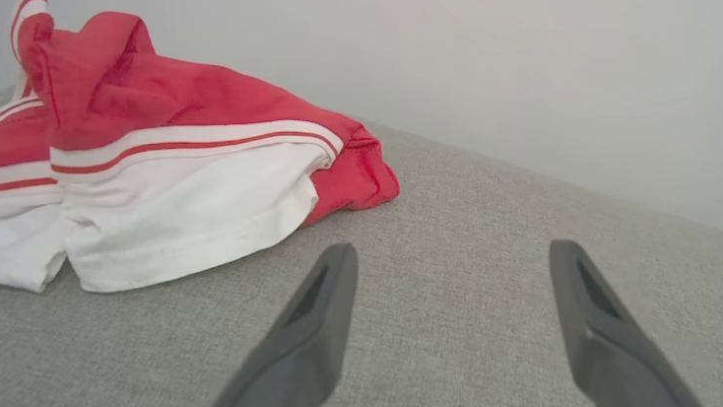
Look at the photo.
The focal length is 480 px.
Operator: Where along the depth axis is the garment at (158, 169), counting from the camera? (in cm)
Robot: 27.2 cm
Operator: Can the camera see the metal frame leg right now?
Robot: no
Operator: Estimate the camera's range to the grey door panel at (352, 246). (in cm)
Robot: not in view
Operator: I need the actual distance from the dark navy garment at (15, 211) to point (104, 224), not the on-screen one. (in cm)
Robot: not found
